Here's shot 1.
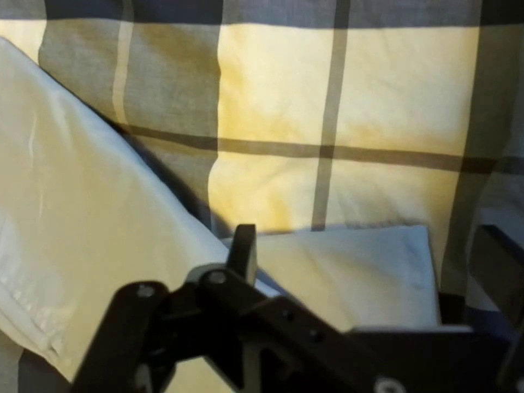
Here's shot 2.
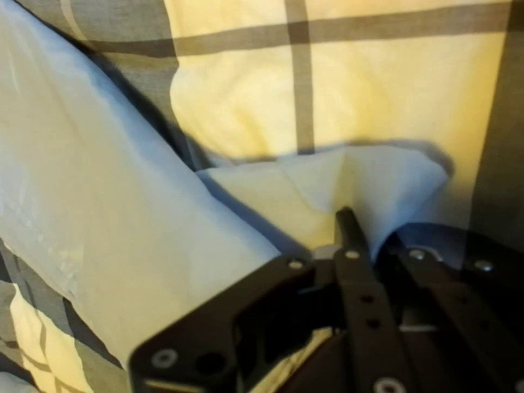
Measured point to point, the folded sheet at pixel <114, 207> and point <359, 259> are 17.0 centimetres apart.
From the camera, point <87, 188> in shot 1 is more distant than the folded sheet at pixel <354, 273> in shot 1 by 6.3 centimetres.
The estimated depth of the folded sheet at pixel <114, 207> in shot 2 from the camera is 24.5 centimetres.
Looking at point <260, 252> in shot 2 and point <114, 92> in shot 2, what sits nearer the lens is point <260, 252> in shot 2.
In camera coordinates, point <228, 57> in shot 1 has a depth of 26.7 centimetres.
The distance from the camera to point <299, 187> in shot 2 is 18.0 centimetres.
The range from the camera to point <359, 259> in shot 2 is 12.4 centimetres.
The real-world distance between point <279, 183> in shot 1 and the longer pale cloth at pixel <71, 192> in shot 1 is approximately 16.2 centimetres.
